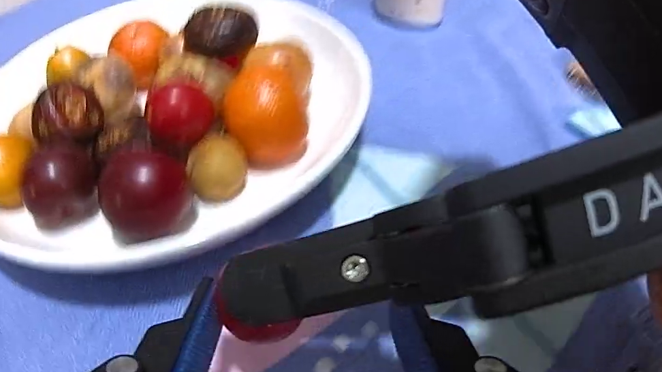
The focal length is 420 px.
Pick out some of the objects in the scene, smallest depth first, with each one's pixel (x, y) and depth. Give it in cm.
1. small yellow-brown fruit: [217, 166]; 18.1 cm
2. brown chestnut: [69, 111]; 18.5 cm
3. orange fruit: [263, 110]; 18.7 cm
4. brown chestnut: [133, 133]; 19.1 cm
5. brown chestnut: [216, 31]; 21.3 cm
6. orange fruit: [291, 56]; 22.3 cm
7. orange fruit: [141, 43]; 23.6 cm

